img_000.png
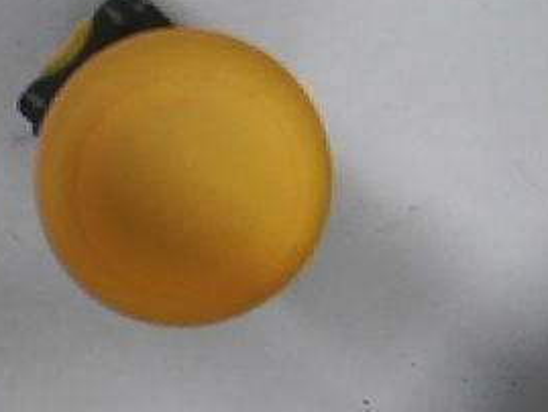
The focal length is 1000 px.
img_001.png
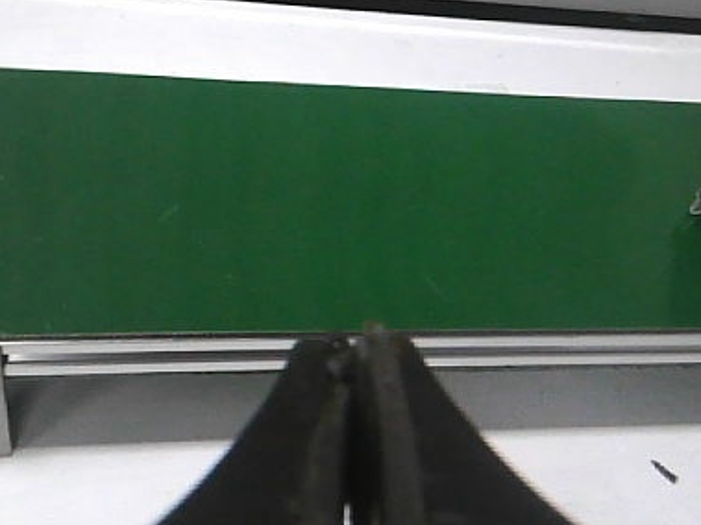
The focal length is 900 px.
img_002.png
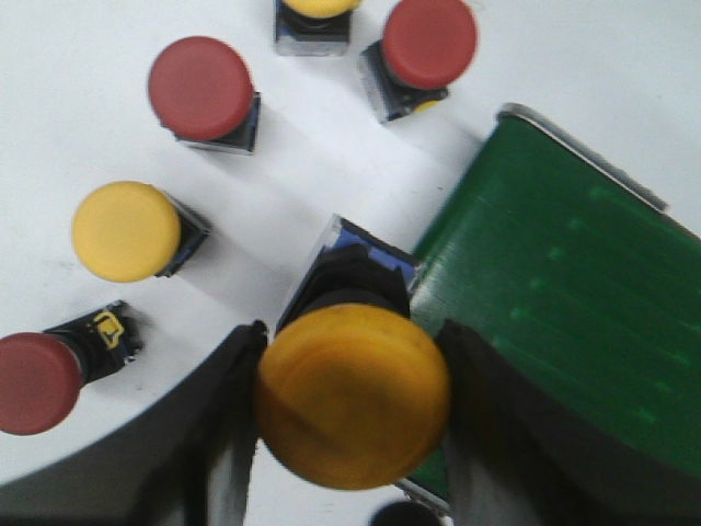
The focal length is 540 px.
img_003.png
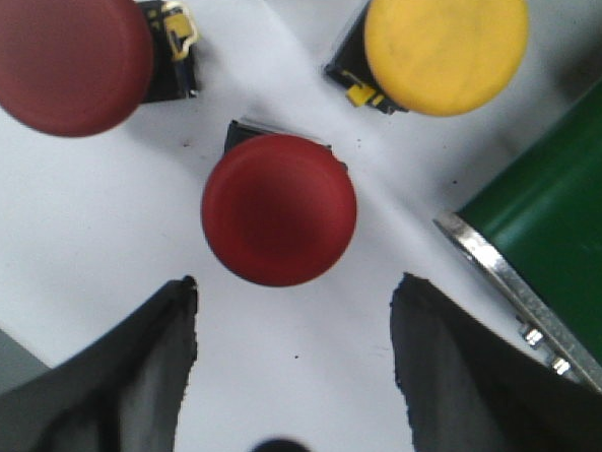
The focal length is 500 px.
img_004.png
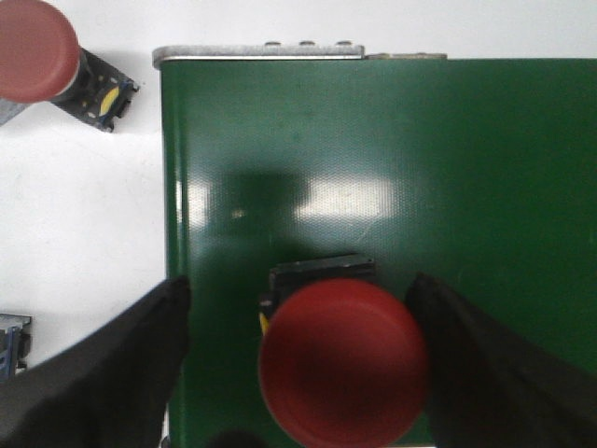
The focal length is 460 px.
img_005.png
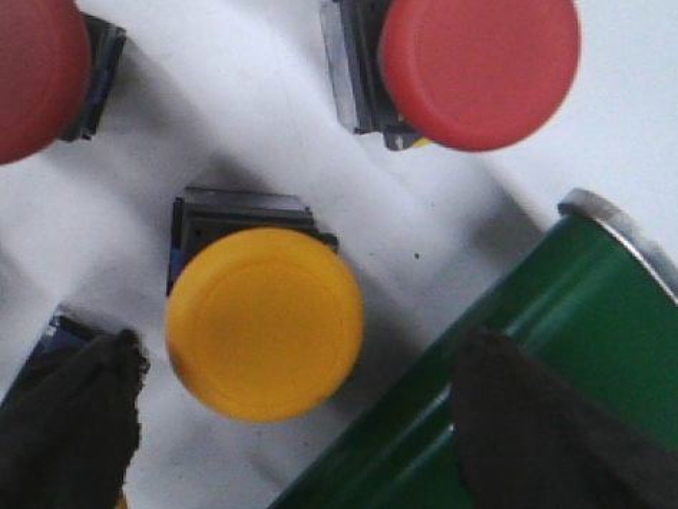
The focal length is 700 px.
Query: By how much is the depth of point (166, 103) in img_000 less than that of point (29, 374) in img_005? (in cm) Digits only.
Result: 4.7
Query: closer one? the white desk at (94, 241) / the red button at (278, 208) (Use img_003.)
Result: red button
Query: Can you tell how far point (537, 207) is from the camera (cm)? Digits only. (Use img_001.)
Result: 40.3
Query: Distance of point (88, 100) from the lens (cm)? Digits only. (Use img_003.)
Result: 10.8
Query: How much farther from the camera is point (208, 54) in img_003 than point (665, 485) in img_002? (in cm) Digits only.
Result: 11.5
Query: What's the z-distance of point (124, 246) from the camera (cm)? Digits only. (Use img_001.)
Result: 34.7
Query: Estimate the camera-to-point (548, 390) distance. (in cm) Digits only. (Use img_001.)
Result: 42.7
